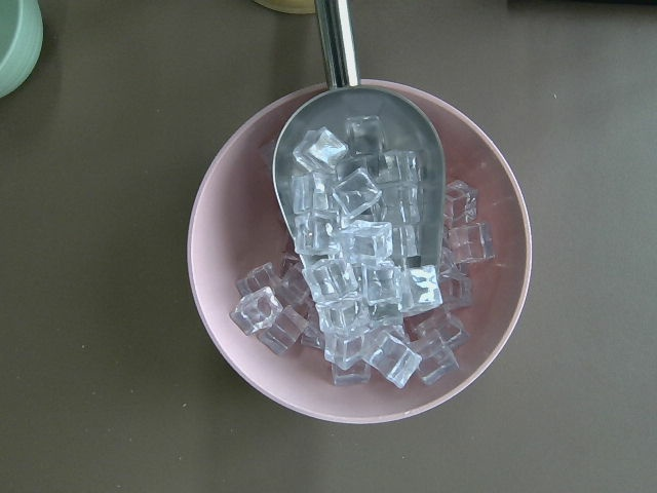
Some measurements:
the spot at column 532, row 465 vs the spot at column 294, row 403, which is further away the spot at column 532, row 465
Can you tell if the spot at column 618, row 326 is more than 10 inches away from the camera? Answer yes or no. yes
Estimate the distance from the camera to the spot at column 195, row 98. A rough figure will do. 15 inches
How far away from the viewer does the spot at column 396, row 30 sit? A rough figure will do. 15 inches
Tell me the distance between the spot at column 396, row 30 and the spot at column 618, row 326. A rough figure will do. 11 inches
What depth would a depth sensor at the camera report for the spot at column 626, row 374? A rough figure will do. 14 inches
